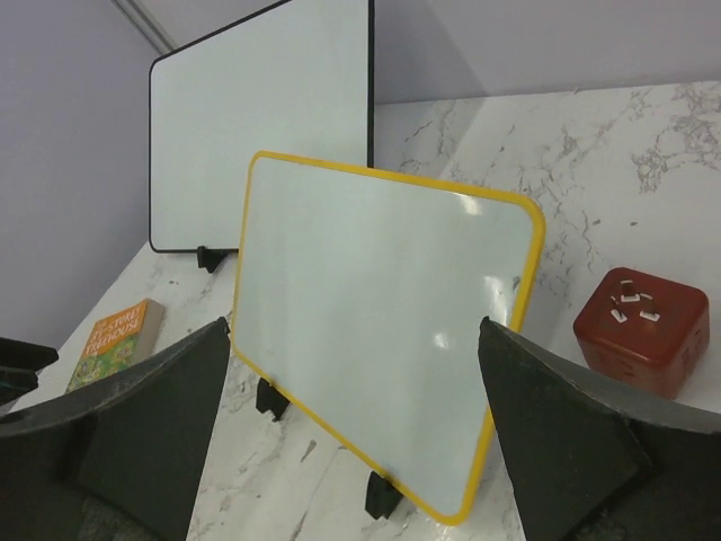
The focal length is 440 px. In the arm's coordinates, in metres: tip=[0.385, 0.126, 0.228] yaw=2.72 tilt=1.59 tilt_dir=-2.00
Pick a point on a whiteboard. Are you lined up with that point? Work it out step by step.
Whiteboard: pixel (374, 271)
Spot straight below the gripper: (481, 468)
Gap right in the picture ≈ -0.038 m
Gap up in the picture ≈ 0.126 m
Picture right, in the arm's axes = (cos(yaw), sin(yaw)) = (cos(2.72), sin(2.72)) = (-0.912, 0.409)
Picture up, in the arm's axes = (-sin(yaw), cos(yaw)) = (-0.409, -0.912)
Move = gap right × picture right + gap up × picture up = -0.038 × (-0.912, 0.409) + 0.126 × (-0.409, -0.912) = (-0.017, -0.130) m
Target = tip + move = (0.385, 0.126) + (-0.017, -0.130) = (0.368, -0.004) m
Distance to move = √((-0.017)² + (-0.130)²) = 0.131 m
Lined up (within 0.02 m)? 0.131 ≥ 0.02, so no
